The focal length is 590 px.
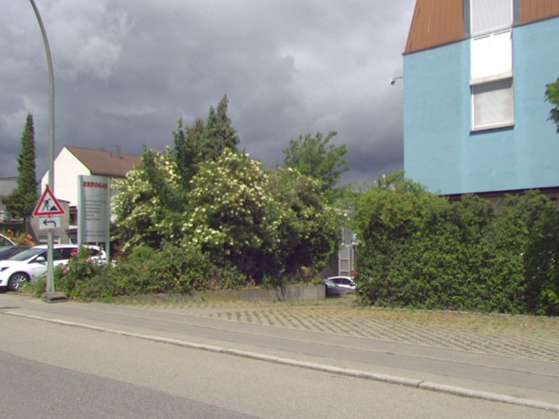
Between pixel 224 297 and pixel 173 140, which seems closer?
pixel 224 297

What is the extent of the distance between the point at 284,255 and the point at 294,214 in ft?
4.80

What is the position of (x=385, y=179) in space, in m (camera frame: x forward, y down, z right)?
(17.36, -0.84, 3.13)

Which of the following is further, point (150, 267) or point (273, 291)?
point (273, 291)

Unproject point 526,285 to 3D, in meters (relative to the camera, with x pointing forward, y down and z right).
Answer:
(14.09, 1.78, 5.94)

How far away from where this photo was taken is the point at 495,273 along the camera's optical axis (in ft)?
48.4

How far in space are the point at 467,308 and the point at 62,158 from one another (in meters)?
58.9

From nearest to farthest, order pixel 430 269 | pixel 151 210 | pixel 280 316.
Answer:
pixel 280 316, pixel 430 269, pixel 151 210

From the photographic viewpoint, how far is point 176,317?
11.8 m

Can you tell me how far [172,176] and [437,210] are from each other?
36.0ft

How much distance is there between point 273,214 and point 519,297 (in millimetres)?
8690

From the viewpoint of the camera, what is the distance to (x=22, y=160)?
4739cm

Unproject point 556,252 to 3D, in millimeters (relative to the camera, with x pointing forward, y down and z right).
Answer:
(13812, 991, 6510)

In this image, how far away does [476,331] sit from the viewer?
33.3 feet

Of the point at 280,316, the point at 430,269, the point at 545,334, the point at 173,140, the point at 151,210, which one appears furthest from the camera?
the point at 151,210

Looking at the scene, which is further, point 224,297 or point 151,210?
point 151,210

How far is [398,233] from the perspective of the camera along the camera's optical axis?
1639cm

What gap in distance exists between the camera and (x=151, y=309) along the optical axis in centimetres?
1300

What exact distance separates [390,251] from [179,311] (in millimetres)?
6495

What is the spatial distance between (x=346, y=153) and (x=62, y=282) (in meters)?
42.7

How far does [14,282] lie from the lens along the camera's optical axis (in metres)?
18.0

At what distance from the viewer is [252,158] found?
2058cm

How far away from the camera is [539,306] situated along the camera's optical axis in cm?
1391
